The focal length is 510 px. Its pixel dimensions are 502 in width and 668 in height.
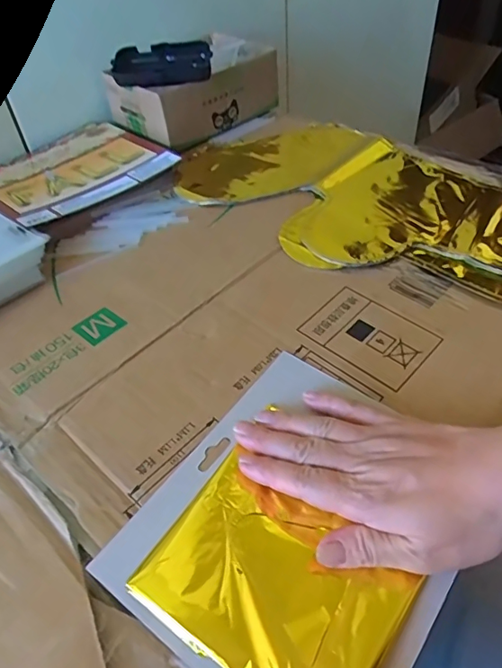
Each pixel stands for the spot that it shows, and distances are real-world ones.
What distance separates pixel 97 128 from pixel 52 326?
34.9 cm

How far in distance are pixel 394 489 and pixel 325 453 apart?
0.150 feet

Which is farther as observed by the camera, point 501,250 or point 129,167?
point 129,167

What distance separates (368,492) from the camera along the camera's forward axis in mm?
270

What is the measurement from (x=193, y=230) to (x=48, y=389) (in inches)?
8.35

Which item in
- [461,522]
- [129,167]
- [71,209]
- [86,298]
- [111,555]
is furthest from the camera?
[129,167]

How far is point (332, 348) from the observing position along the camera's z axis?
14.96 inches

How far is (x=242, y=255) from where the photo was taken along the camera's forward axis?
46.4 centimetres

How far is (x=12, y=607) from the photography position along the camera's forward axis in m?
0.27

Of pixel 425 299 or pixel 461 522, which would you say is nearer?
pixel 461 522

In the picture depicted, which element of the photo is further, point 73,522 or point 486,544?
point 73,522

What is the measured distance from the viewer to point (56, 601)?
268 mm

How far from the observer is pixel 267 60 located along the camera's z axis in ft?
2.05

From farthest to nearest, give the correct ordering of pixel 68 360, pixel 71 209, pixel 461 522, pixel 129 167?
pixel 129 167, pixel 71 209, pixel 68 360, pixel 461 522

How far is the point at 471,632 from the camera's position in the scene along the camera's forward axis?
351mm

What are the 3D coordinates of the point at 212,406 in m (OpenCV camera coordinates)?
(-0.027, 0.051, 0.350)

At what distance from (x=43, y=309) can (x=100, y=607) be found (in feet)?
0.84

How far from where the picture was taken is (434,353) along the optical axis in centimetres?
37.4

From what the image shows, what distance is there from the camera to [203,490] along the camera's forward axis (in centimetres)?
30.0

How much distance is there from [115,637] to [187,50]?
23.55 inches

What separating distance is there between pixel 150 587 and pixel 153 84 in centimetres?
53.0

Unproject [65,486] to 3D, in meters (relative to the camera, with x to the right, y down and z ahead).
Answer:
(-0.117, 0.096, 0.315)

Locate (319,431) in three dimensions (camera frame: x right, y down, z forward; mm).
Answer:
(42, 60, 310)
